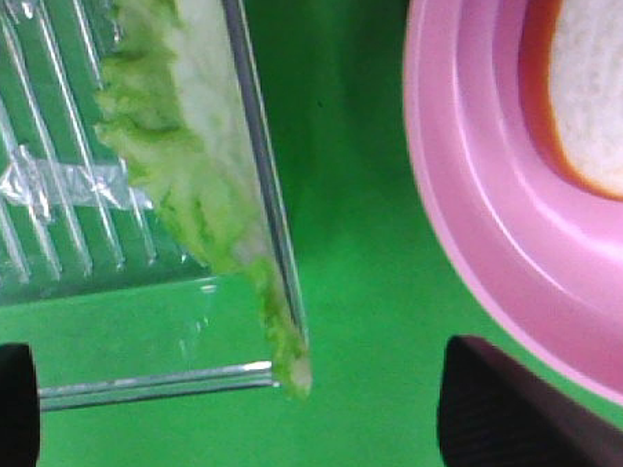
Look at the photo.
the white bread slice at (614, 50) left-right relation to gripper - right
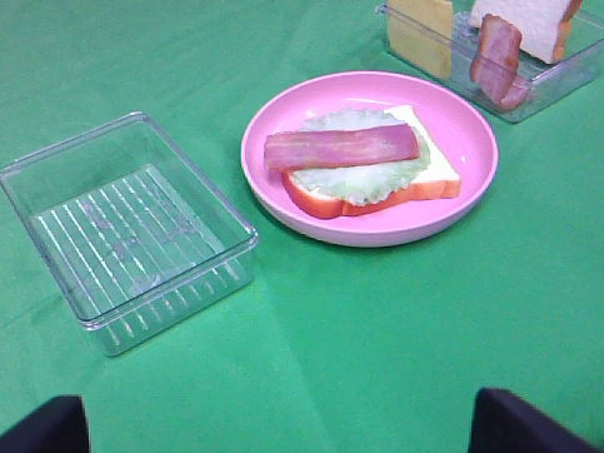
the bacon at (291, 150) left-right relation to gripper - right
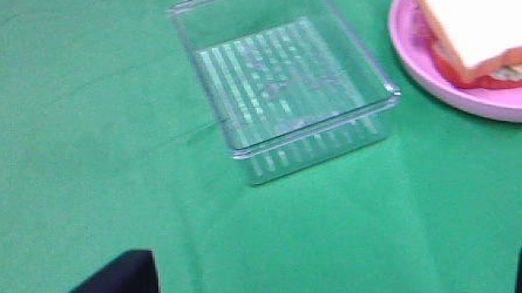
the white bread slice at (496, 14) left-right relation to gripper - right
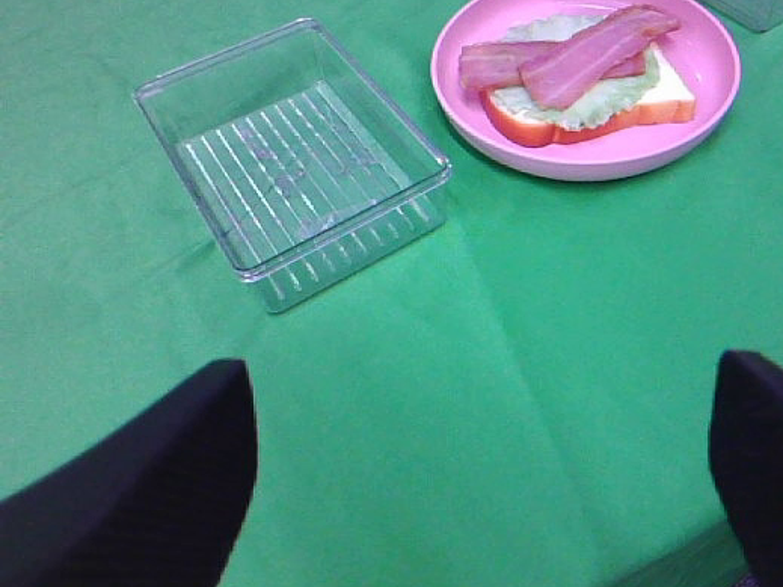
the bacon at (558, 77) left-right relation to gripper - right
